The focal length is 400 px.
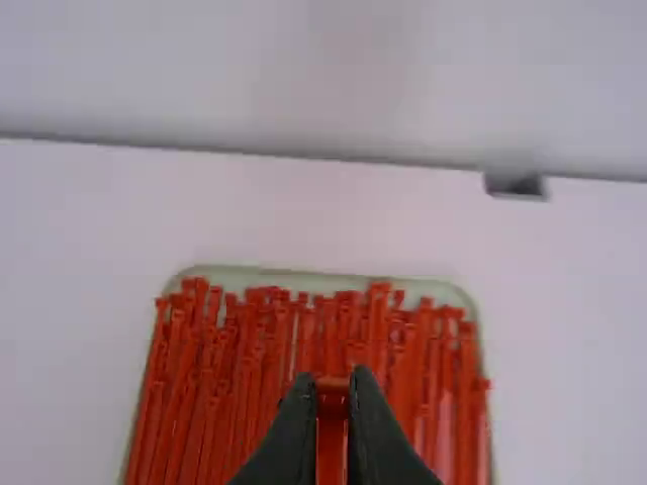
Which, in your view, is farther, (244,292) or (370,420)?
(244,292)

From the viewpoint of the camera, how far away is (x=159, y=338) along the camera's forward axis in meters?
0.301

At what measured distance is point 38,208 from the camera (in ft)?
1.158

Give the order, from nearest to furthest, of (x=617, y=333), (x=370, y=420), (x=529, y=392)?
(x=370, y=420)
(x=529, y=392)
(x=617, y=333)

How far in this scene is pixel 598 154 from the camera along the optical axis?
402mm

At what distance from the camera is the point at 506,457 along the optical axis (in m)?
0.297

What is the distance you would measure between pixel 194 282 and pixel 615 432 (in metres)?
0.359

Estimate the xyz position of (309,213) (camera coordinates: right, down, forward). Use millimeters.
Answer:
(-21, -31, 373)

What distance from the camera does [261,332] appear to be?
1.024ft

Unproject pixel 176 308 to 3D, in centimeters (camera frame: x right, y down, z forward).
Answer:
(-12.4, 5.0, 31.4)

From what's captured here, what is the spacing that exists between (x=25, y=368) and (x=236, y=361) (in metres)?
0.159

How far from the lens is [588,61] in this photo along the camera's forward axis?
0.306 meters

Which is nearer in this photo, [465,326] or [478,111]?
[465,326]

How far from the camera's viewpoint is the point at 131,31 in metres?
0.298

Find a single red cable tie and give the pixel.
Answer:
(331, 429)

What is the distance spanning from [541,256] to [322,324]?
0.717ft

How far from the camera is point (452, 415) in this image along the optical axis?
0.297m

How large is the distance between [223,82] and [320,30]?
99mm
